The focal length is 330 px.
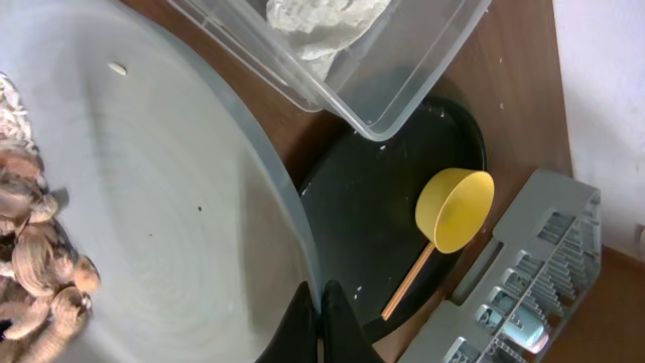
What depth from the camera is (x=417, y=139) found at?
0.396 m

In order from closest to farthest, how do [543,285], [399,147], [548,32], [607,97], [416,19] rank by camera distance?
[416,19], [399,147], [548,32], [607,97], [543,285]

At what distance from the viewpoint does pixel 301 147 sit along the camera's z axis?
1.018 ft

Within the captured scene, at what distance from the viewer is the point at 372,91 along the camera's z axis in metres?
0.252

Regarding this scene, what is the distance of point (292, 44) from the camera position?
25.1 centimetres

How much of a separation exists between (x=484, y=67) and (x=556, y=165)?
0.409m

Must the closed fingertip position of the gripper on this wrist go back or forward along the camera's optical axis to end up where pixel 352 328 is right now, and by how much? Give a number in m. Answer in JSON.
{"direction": "back", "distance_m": 0.029}

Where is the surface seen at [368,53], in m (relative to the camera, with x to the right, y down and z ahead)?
(0.040, -0.114, 0.289)

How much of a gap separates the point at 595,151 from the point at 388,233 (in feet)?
1.750

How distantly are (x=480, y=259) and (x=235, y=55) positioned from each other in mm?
582

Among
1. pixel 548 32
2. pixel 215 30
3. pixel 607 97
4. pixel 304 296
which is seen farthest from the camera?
pixel 607 97

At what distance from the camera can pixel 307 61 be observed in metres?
0.262

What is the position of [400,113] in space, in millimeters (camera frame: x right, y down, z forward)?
(51, -46, 215)

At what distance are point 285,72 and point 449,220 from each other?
0.328 metres

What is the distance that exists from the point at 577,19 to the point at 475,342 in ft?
1.723

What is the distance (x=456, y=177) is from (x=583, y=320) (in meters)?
0.797

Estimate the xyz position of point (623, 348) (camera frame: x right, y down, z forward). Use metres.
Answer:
(0.753, 0.416, 0.817)

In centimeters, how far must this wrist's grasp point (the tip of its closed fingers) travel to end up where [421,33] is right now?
22.3

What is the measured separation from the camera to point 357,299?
44.9cm

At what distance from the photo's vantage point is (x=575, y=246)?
0.680m

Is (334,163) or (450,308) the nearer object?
(334,163)

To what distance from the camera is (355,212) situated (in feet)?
1.260

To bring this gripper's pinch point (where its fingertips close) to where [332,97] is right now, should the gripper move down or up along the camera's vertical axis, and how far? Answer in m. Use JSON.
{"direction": "up", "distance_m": 0.082}

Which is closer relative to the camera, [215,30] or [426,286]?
[215,30]

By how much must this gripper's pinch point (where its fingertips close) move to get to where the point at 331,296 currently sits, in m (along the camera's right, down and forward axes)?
(0.003, -0.006, -0.015)

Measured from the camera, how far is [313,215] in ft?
1.139

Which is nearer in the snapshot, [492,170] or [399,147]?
[399,147]
